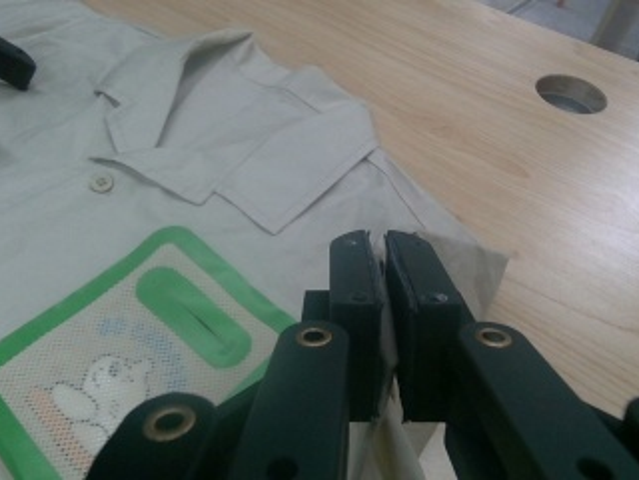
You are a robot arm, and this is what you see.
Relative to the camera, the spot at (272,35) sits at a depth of 0.339 meters.
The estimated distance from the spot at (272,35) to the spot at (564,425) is 0.347 meters.
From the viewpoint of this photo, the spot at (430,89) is 0.298 meters away.
